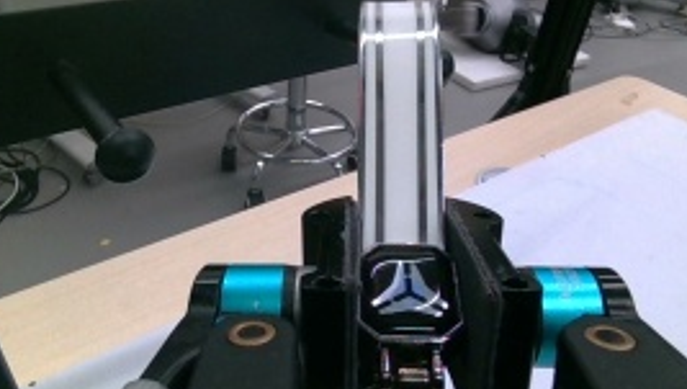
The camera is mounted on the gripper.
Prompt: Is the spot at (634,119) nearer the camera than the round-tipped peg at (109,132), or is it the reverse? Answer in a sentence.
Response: Checking the spot at (634,119) against the round-tipped peg at (109,132), the one with less depth is the round-tipped peg at (109,132).

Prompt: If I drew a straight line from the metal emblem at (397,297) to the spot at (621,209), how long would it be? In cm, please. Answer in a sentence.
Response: The estimated distance from the spot at (621,209) to the metal emblem at (397,297) is 38.8 cm.

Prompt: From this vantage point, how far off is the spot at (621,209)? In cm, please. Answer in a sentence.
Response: In this image, the depth of the spot at (621,209) is roughly 42.1 cm.

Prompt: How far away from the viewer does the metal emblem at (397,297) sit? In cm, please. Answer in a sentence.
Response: The camera sees the metal emblem at (397,297) at a depth of 9.0 cm.

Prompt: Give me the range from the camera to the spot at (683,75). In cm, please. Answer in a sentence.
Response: In this image, the depth of the spot at (683,75) is roughly 254.0 cm.

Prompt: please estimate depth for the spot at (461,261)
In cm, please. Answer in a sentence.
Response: The distance from the camera to the spot at (461,261) is 9.1 cm.

